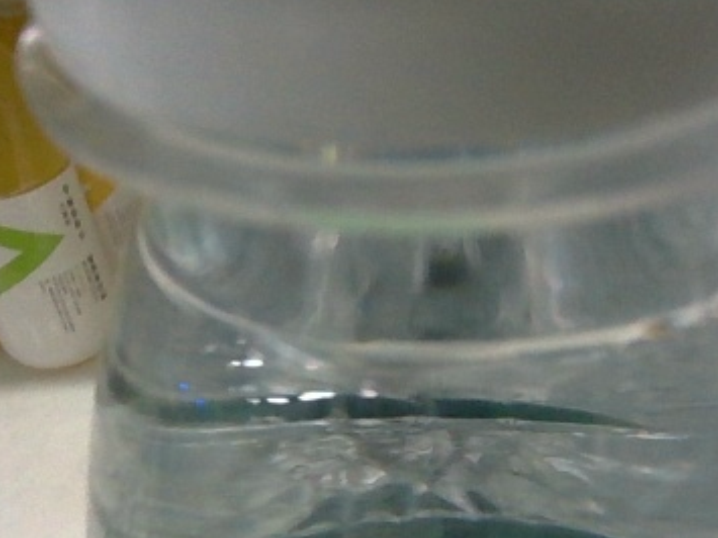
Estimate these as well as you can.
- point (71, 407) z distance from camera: 386 mm.
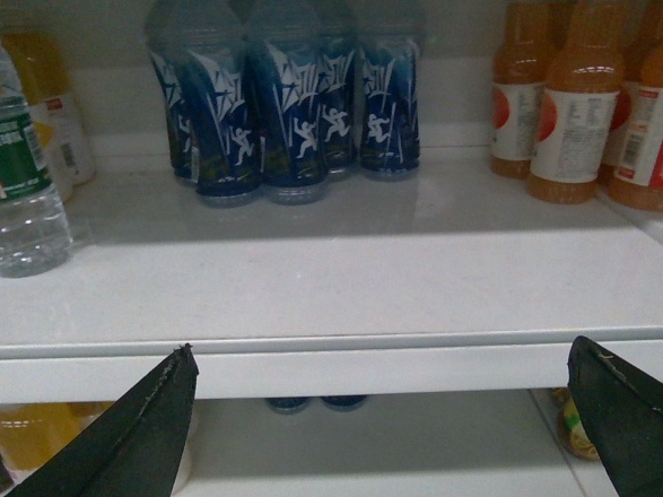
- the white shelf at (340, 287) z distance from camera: 331 mm.
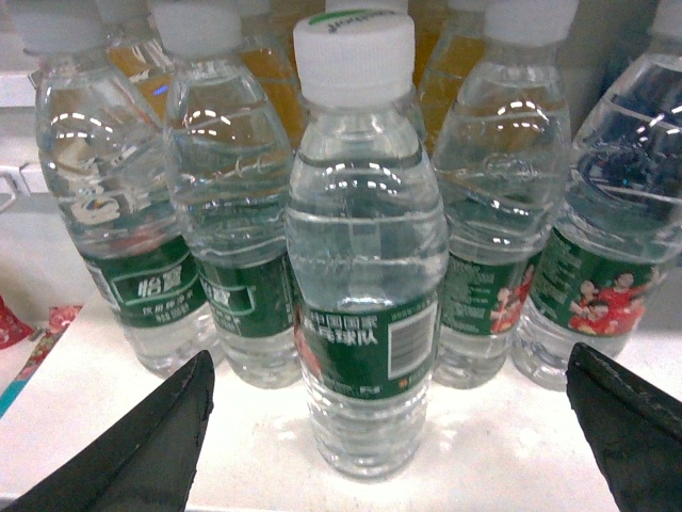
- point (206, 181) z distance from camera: 192 mm.
